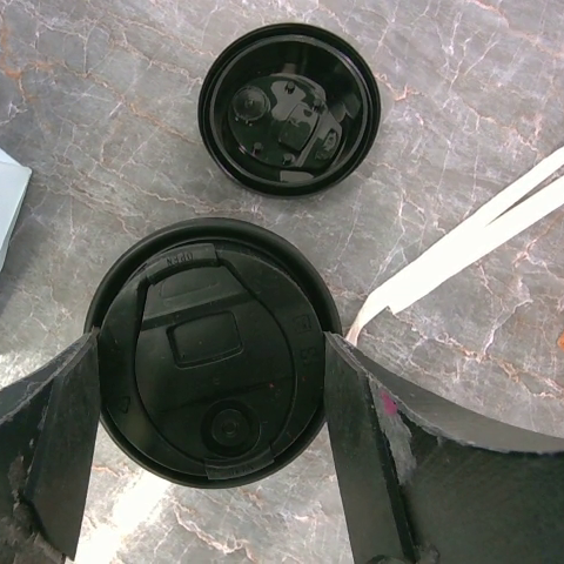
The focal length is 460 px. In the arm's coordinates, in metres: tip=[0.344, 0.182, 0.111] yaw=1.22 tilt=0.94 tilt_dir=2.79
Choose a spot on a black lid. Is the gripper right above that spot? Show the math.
Black lid: pixel (290, 105)
Spot straight below the gripper: (214, 347)
Error right in the picture ≈ 0.041 m
Error up in the picture ≈ 0.123 m
Picture right, in the arm's axes = (cos(yaw), sin(yaw)) = (cos(1.22), sin(1.22)) = (0.344, 0.939)
Picture up, in the arm's axes = (-sin(yaw), cos(yaw)) = (-0.939, 0.344)
Move = error right × picture right + error up × picture up = 0.041 × (0.344, 0.939) + 0.123 × (-0.939, 0.344) = (-0.101, 0.081) m
New position = tip + move = (0.344, 0.182) + (-0.101, 0.081) = (0.243, 0.263) m
Distance to move = √((-0.101)² + 0.081²) = 0.129 m
Lined up (within 0.02 m)? 0.129 ≥ 0.02, so no
